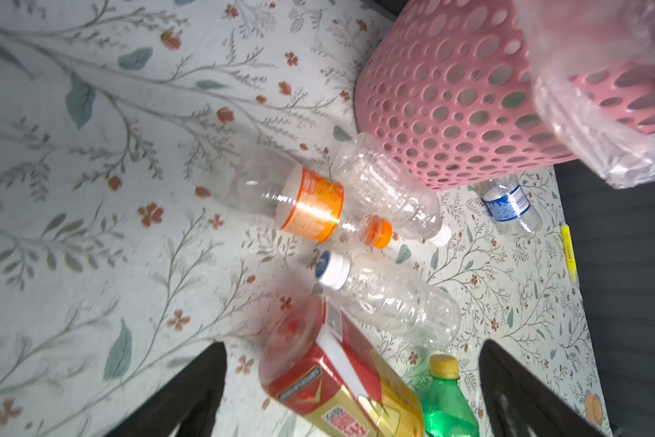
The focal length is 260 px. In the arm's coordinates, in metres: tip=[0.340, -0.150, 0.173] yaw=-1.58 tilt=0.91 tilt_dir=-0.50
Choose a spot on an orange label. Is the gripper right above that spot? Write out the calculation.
Orange label: pixel (311, 222)
Going straight down, the gripper lands at: (253, 322)
Gap right in the image ≈ 0.027 m
Gap up in the image ≈ 0.074 m
Image right, in the arm's axes = (cos(yaw), sin(yaw)) = (cos(-1.58), sin(-1.58)) = (-0.009, -1.000)
Image up, in the arm's axes = (-sin(yaw), cos(yaw)) = (1.000, -0.009)
Move = gap right * image right + gap up * image up = 0.027 * (-0.009, -1.000) + 0.074 * (1.000, -0.009) = (0.074, -0.028) m
New position = tip + move = (0.340, -0.150) + (0.074, -0.028) = (0.414, -0.178) m
Length of the move = sqrt(0.074^2 + (-0.028)^2) = 0.079 m
Lined up (within 0.02 m)? 0.079 >= 0.02, so no
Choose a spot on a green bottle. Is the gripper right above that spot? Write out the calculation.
Green bottle: pixel (449, 416)
Going straight down, the gripper lands at: (253, 322)
Gap right in the image ≈ 0.192 m
Gap up in the image ≈ -0.089 m
Image right, in the arm's axes = (cos(yaw), sin(yaw)) = (cos(-1.58), sin(-1.58)) = (-0.009, -1.000)
Image up, in the arm's axes = (-sin(yaw), cos(yaw)) = (1.000, -0.009)
Move = gap right * image right + gap up * image up = 0.192 * (-0.009, -1.000) + (-0.089) * (1.000, -0.009) = (-0.091, -0.191) m
New position = tip + move = (0.340, -0.150) + (-0.091, -0.191) = (0.249, -0.341) m
Length of the move = sqrt((-0.091)^2 + (-0.191)^2) = 0.212 m
Lined up (within 0.02 m)? 0.212 >= 0.02, so no
